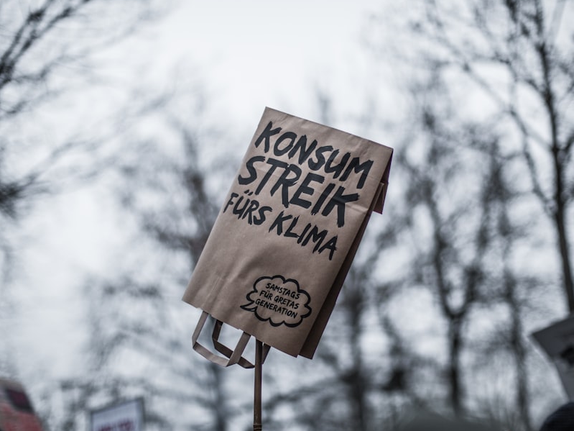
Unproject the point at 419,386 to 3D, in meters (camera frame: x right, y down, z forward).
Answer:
(3.37, 4.34, 20.50)

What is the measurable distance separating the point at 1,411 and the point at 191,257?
11.9 meters

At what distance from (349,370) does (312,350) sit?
18.2 m

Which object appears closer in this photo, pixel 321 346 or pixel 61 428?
pixel 61 428

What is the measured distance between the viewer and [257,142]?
4251 mm

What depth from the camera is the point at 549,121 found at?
30.3ft

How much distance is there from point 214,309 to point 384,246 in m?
17.7

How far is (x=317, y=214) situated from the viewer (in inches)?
155

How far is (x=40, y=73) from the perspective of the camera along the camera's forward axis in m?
8.57

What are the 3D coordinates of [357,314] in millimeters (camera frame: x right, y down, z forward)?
(1887, 2637, 21574)

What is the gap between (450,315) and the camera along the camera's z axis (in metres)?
18.1

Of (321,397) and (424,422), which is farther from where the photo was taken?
(321,397)

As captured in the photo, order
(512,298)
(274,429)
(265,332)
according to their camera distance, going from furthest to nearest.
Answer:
1. (274,429)
2. (512,298)
3. (265,332)

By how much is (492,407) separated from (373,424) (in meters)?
0.43

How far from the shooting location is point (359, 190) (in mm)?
3924

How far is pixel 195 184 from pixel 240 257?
57.6 feet

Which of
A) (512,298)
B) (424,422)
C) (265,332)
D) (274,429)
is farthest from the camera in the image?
(274,429)

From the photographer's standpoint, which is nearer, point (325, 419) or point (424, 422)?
point (424, 422)

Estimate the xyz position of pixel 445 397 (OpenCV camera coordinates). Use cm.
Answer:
(55, 63, 278)

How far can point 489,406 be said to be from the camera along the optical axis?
9.92ft

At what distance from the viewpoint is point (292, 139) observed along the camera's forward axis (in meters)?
4.17

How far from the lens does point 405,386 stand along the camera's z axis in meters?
21.0

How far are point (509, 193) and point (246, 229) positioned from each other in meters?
11.6
